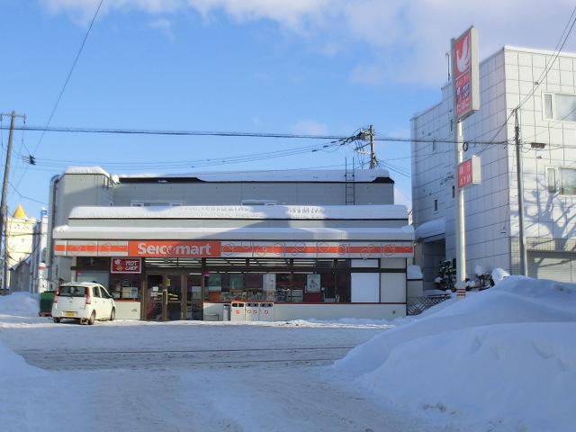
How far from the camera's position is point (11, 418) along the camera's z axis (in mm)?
7527

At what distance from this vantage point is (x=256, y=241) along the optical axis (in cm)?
3144

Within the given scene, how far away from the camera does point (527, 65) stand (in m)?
32.5

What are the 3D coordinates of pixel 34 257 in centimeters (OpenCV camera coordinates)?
(-2651, 438, 6831)

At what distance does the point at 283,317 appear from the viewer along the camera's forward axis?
104ft

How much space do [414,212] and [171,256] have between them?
19.1m

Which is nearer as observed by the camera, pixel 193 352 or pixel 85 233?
pixel 193 352

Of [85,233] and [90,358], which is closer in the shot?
[90,358]

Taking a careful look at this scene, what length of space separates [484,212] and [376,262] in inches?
260

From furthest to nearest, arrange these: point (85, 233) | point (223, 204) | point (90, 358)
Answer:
point (223, 204), point (85, 233), point (90, 358)

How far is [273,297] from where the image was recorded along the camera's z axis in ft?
105

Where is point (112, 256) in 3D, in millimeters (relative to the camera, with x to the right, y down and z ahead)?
(-8537, 1953, 31844)

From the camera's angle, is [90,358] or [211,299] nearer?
[90,358]

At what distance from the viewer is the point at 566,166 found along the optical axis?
108 ft

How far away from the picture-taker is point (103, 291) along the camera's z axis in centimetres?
2881

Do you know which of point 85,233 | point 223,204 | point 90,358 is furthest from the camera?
point 223,204

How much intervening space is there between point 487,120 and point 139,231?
60.8ft

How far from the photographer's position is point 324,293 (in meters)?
31.9

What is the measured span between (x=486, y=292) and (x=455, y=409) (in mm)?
6581

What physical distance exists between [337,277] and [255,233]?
14.9ft

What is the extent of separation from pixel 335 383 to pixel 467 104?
18.8m

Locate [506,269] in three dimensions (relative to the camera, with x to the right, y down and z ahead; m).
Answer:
(10.56, 2.59, 31.58)

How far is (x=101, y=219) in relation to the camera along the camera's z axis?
108 ft
